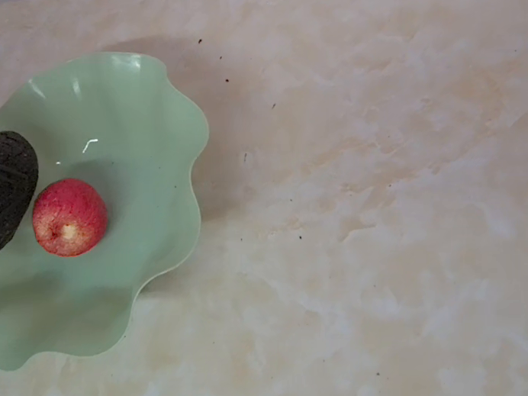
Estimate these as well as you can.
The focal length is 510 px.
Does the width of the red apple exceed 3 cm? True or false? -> true
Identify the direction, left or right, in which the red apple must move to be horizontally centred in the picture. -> right
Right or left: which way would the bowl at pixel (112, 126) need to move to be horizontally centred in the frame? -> right
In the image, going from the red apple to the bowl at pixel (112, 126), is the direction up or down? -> up
